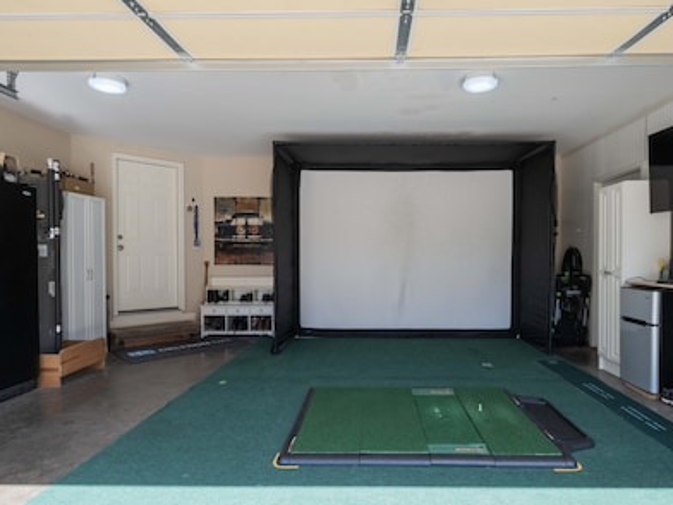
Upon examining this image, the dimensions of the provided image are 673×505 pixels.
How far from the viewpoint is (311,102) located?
4822 mm

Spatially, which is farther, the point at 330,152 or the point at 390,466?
the point at 330,152

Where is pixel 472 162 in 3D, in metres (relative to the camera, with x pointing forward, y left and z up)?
(6.59, -2.09, 1.36)

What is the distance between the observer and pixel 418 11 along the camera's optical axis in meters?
2.32

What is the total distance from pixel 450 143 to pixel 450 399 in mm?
3950

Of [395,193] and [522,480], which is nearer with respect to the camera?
[522,480]

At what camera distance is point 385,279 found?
275 inches

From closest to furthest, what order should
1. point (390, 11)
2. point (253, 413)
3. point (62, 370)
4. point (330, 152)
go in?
point (390, 11) < point (253, 413) < point (62, 370) < point (330, 152)

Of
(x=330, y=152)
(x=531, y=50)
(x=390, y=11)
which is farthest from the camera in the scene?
(x=330, y=152)

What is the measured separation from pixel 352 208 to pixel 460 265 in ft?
6.35

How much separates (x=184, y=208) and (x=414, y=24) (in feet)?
19.1

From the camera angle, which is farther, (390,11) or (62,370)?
(62,370)

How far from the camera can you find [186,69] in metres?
3.19

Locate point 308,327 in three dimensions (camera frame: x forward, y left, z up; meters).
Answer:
(7.11, 0.42, -1.21)

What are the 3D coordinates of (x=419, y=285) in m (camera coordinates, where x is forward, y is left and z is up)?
(6.92, -1.35, -0.54)

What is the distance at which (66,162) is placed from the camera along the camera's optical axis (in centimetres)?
648

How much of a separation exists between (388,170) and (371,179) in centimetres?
30

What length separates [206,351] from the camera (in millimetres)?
6146

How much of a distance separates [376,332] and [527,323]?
90.1 inches

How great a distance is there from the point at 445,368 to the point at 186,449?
9.91 ft

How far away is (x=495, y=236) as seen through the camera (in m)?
6.80

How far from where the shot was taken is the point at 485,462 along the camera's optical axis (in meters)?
2.65

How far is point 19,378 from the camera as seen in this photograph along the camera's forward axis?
14.3 feet
